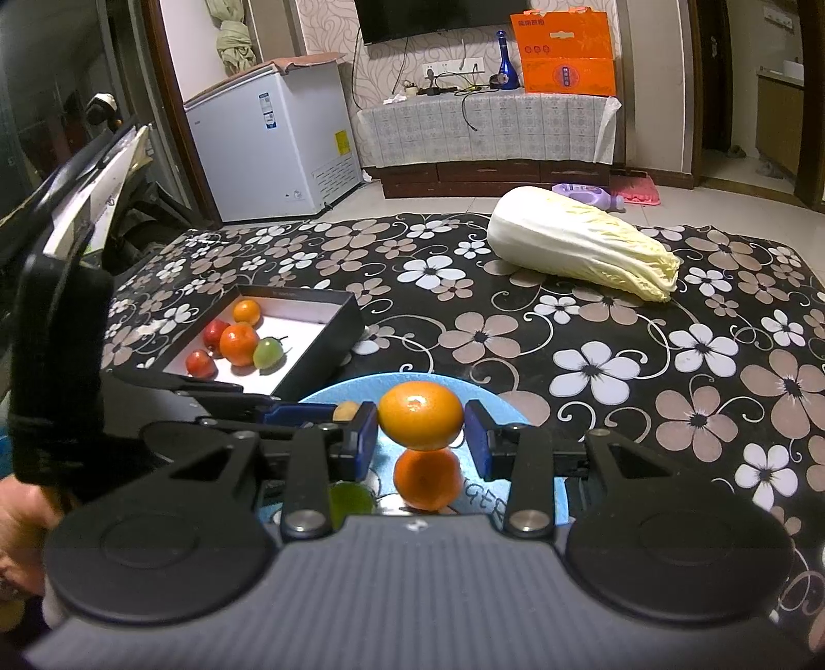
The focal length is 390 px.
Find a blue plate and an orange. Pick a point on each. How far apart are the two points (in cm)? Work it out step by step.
Blue plate: pixel (482, 496), depth ≈ 20.8 cm
Orange: pixel (419, 415), depth ≈ 14.4 cm
Difference in the image plane ≈ 7.9 cm
Depth difference = 20.8 − 14.4 = 6.4 cm
Total distance = √(difference in the image plane² + depth difference²) = √(7.9² + 6.4²) = 10.2 cm
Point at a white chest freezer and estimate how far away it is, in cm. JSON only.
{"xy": [270, 131], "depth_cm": 168.3}
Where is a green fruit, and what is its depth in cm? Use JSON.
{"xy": [267, 354], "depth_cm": 32.8}
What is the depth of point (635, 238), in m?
0.317
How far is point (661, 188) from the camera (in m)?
1.653
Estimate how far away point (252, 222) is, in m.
2.122
